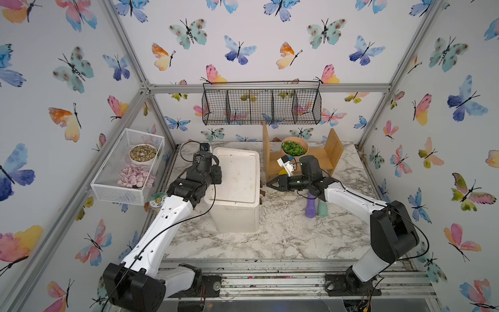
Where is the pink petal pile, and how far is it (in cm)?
(131, 175), 63.6 cm
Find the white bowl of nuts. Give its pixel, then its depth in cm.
(141, 154), 73.6 cm
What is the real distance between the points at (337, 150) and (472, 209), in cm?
49.1
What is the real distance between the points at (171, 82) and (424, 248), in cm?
132.7
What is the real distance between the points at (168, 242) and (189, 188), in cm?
13.7
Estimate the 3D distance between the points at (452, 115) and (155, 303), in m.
1.026
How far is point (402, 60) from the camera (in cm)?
85.9
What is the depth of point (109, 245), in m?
0.743
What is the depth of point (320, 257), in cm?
82.5
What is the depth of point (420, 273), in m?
0.809
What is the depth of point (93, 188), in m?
0.595
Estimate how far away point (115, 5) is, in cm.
71.9
